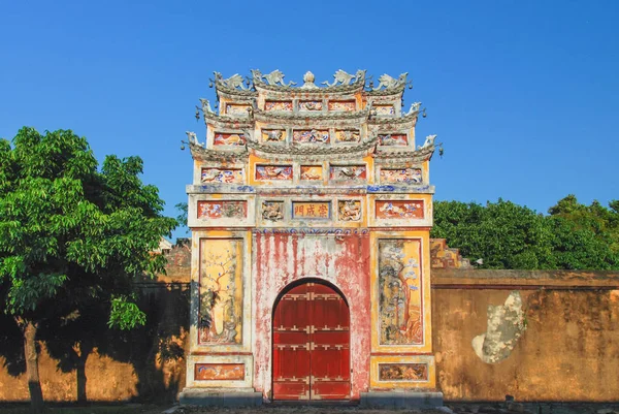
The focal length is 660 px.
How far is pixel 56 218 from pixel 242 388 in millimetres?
5457

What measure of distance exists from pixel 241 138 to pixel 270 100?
1253 millimetres

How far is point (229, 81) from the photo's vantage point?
57.1ft

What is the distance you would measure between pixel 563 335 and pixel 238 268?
307 inches

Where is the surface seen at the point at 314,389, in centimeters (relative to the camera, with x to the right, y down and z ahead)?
(10, 405, 1472)

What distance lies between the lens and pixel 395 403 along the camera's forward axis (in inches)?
565

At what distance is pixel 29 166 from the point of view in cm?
1270

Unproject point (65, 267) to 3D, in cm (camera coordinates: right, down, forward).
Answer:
(-473, 118, 1286)

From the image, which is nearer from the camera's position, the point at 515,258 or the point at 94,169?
the point at 94,169

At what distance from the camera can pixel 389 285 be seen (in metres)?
15.0

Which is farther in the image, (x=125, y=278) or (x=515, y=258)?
(x=515, y=258)

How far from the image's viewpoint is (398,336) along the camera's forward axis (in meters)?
14.8

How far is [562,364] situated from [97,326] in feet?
36.0

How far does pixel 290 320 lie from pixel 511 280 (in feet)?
17.6

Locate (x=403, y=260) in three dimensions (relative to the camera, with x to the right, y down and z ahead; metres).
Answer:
(2.15, 1.22, 15.08)

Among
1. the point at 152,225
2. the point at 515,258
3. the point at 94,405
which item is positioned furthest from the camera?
the point at 515,258

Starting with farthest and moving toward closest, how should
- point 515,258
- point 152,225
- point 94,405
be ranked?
point 515,258 > point 94,405 > point 152,225

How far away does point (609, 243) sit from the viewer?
110 ft

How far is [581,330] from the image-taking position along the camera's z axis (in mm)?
15719

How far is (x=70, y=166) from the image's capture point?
13008 millimetres

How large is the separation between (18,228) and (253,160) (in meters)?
5.65

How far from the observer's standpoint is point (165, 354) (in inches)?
608

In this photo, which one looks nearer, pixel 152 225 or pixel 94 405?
pixel 152 225
